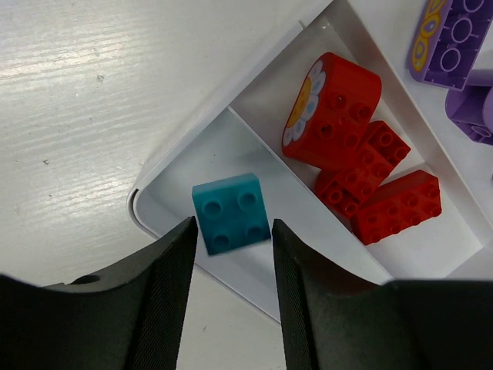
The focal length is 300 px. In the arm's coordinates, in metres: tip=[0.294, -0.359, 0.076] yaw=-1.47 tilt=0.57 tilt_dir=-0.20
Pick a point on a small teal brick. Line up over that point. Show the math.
Small teal brick: pixel (229, 208)
Where the gripper would land: (233, 222)
Error right in the image ≈ -0.002 m
Error up in the image ≈ 0.009 m
Image right, in the arm's axes = (cos(yaw), sin(yaw)) = (cos(-1.47), sin(-1.47)) = (0.101, -0.995)
Image up, in the arm's axes = (-sin(yaw), cos(yaw)) = (0.995, 0.101)
Move = error right · image right + error up · image up = -0.002 · (0.101, -0.995) + 0.009 · (0.995, 0.101) = (0.009, 0.003) m
Goal = tip + move = (0.294, -0.359) + (0.009, 0.003) = (0.303, -0.356) m
Distance to move = √(0.009² + 0.003²) = 0.009 m
Lined up before the move (within 0.02 m)? 0.009 < 0.02, so yes
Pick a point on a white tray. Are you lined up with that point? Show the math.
White tray: pixel (225, 142)
Where the gripper would land: (233, 222)
Error right in the image ≈ 0.003 m
Error up in the image ≈ 0.029 m
Image right, in the arm's axes = (cos(yaw), sin(yaw)) = (cos(-1.47), sin(-1.47)) = (0.101, -0.995)
Image up, in the arm's axes = (-sin(yaw), cos(yaw)) = (0.995, 0.101)
Move = error right · image right + error up · image up = 0.003 · (0.101, -0.995) + 0.029 · (0.995, 0.101) = (0.029, 0.000) m
Goal = tip + move = (0.294, -0.359) + (0.029, 0.000) = (0.323, -0.359) m
Distance to move = √(0.029² + 0.000²) = 0.029 m
Lined up (within 0.02 m)? 0.029 ≥ 0.02, so no
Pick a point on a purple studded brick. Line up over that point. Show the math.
Purple studded brick: pixel (461, 30)
Where the gripper would land: (233, 222)
Error right in the image ≈ 0.137 m
Error up in the image ≈ 0.095 m
Image right, in the arm's axes = (cos(yaw), sin(yaw)) = (cos(-1.47), sin(-1.47)) = (0.101, -0.995)
Image up, in the arm's axes = (-sin(yaw), cos(yaw)) = (0.995, 0.101)
Move = error right · image right + error up · image up = 0.137 · (0.101, -0.995) + 0.095 · (0.995, 0.101) = (0.108, -0.127) m
Goal = tip + move = (0.294, -0.359) + (0.108, -0.127) = (0.402, -0.486) m
Distance to move = √(0.108² + (-0.127)²) = 0.167 m
Lined up before the move (within 0.02 m)? 0.167 ≥ 0.02, so no
